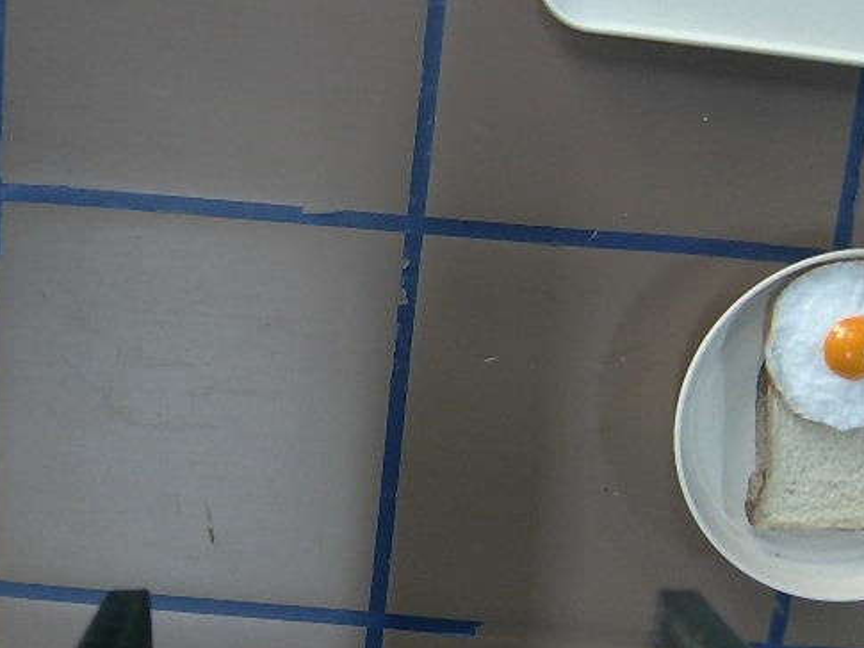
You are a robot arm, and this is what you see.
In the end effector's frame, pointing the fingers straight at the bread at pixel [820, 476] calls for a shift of 25.7cm right and 6.6cm down.
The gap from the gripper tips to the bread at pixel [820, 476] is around 39.8cm.
